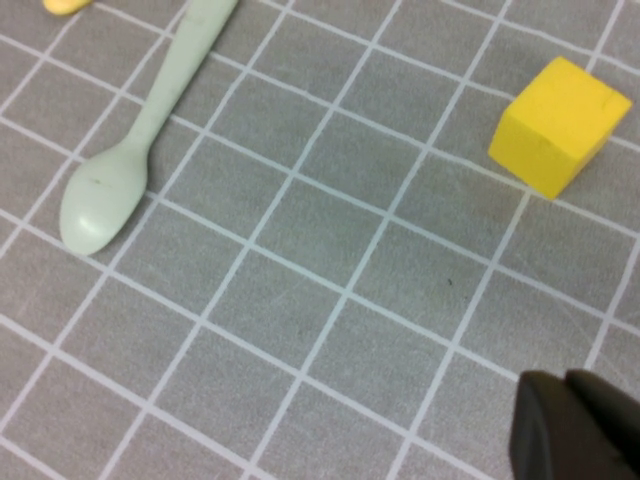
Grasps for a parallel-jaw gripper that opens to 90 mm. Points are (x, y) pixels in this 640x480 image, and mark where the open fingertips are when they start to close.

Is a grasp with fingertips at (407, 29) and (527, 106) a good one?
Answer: No

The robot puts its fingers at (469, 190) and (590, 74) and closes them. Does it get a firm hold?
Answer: Yes

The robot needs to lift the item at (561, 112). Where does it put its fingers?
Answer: [[494, 104], [607, 180]]

